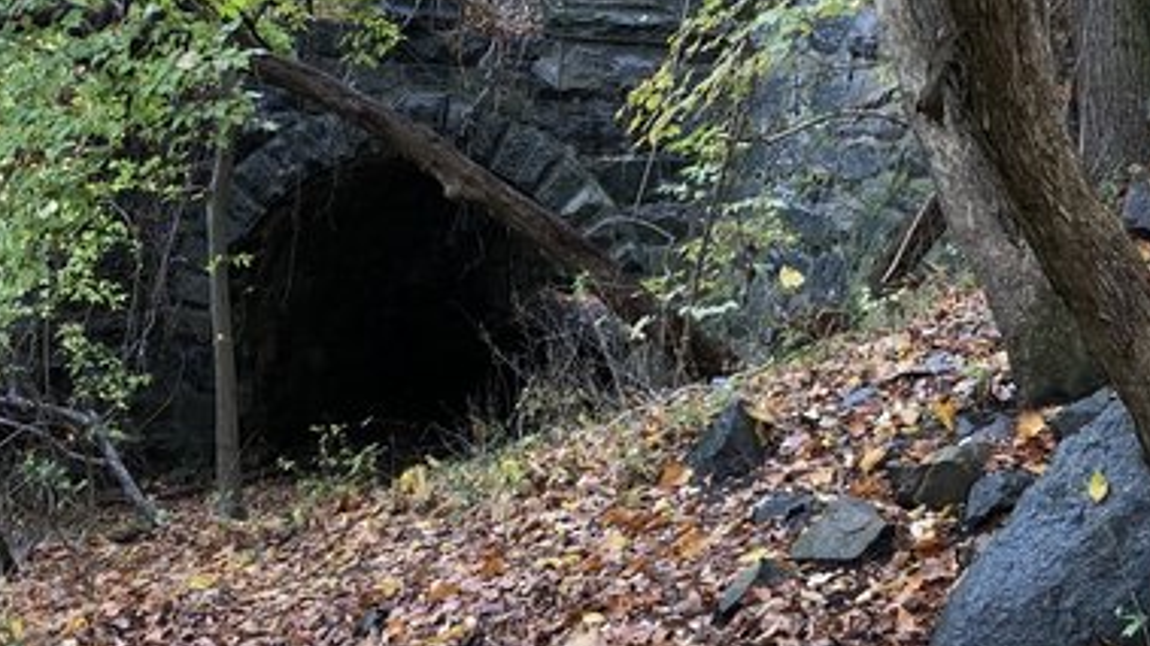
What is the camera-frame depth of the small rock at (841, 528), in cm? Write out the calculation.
Edges: (797, 534), (893, 534)
True size across the view: about 35.7 cm
Size in pixels = 893 - 797 = 96 px
Focal length: about 1610 px
Depth = focal length * true size / size in pixels = 1610 * 35.7 / 96 = 598.7 cm
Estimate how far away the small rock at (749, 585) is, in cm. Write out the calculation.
Edges: (714, 618), (785, 562)
True size across the view: about 33.4 cm
Size in pixels = sqrt((785 - 714)^2 + (618 - 562)^2) = 90 px
Depth = focal length * true size / size in pixels = 1610 * 33.4 / 90 = 597.5 cm
